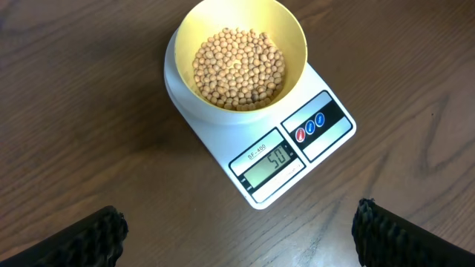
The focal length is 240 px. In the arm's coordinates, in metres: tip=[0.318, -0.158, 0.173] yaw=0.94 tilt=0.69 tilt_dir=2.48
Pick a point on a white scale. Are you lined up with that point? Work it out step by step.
White scale: at (268, 150)
Going straight down, the gripper lands at: (233, 201)
Gap right in the picture ≈ 0.036 m
Gap up in the picture ≈ 0.055 m
Picture right, in the arm's axes = (cos(yaw), sin(yaw)) = (cos(0.94), sin(0.94)) = (0.590, 0.808)
Picture up, in the arm's axes = (-sin(yaw), cos(yaw)) = (-0.808, 0.590)
Move = gap right * picture right + gap up * picture up = 0.036 * (0.590, 0.808) + 0.055 * (-0.808, 0.590) = (-0.023, 0.062) m
Goal = tip + move = (0.318, -0.158) + (-0.023, 0.062) = (0.295, -0.096) m
Length of the move = sqrt((-0.023)^2 + 0.062^2) = 0.066 m
Lined up (within 0.02 m)? 0.066 >= 0.02, so no
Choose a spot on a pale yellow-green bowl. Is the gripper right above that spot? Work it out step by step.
Pale yellow-green bowl: at (261, 15)
Going straight down, the gripper lands at: (233, 201)
Gap right in the picture ≈ 0.024 m
Gap up in the picture ≈ 0.185 m
Picture right, in the arm's axes = (cos(yaw), sin(yaw)) = (cos(0.94), sin(0.94)) = (0.590, 0.808)
Picture up, in the arm's axes = (-sin(yaw), cos(yaw)) = (-0.808, 0.590)
Move = gap right * picture right + gap up * picture up = 0.024 * (0.590, 0.808) + 0.185 * (-0.808, 0.590) = (-0.135, 0.129) m
Goal = tip + move = (0.318, -0.158) + (-0.135, 0.129) = (0.183, -0.029) m
Length of the move = sqrt((-0.135)^2 + 0.129^2) = 0.187 m
Lined up (within 0.02 m)? 0.187 >= 0.02, so no
